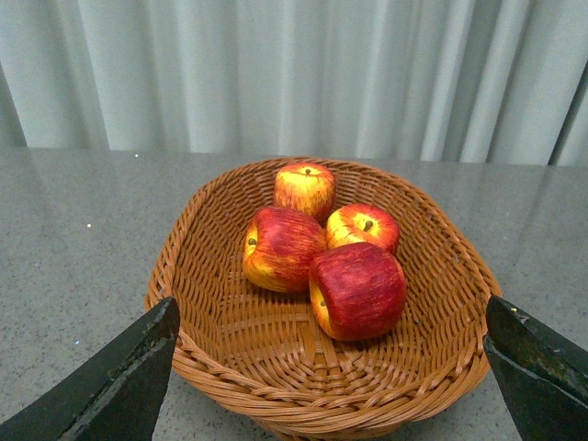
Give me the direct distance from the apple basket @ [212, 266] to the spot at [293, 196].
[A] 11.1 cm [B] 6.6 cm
A
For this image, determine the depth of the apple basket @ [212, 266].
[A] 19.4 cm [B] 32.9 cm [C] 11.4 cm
B
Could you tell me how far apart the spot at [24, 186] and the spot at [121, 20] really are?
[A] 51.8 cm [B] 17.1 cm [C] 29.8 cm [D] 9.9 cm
C
